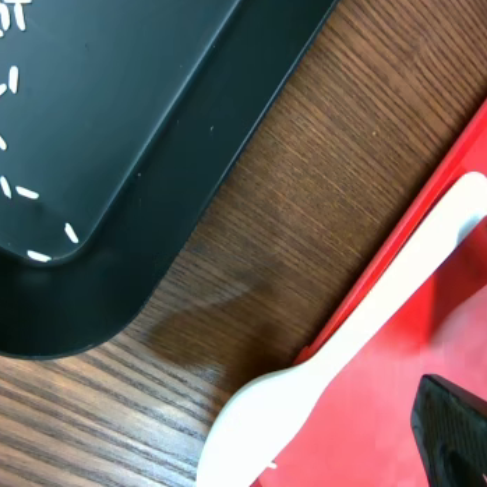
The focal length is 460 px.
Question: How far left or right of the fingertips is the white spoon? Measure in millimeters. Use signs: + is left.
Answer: -22

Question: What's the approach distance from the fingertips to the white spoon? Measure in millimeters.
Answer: 37

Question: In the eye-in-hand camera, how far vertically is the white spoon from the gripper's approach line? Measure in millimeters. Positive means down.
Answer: 46

